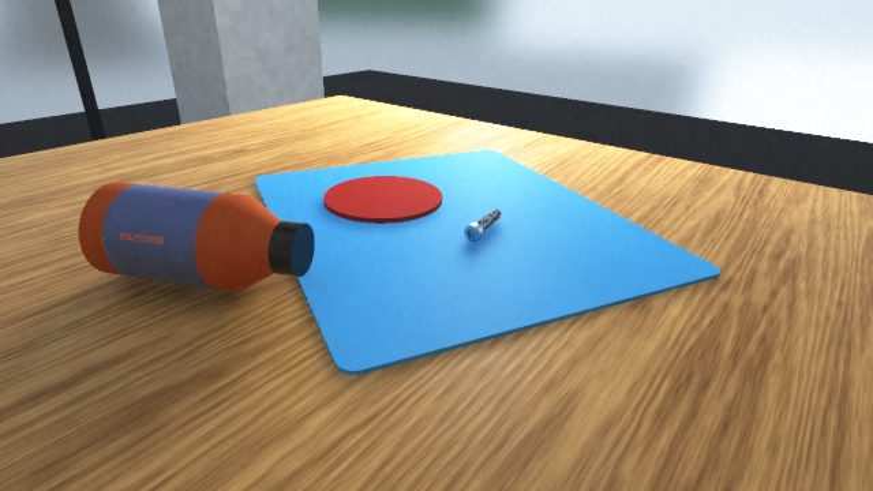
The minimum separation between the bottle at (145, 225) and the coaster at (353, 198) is 8 centimeters.
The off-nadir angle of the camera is 64°.
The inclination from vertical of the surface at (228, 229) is 36°.
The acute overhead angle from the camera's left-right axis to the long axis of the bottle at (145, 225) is 12°.
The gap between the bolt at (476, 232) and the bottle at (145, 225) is 11 centimeters.
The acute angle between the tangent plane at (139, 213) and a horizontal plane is 41°.
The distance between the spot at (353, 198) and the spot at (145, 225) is 17 centimeters.
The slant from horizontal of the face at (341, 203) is 1°.
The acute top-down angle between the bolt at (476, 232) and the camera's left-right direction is 59°.
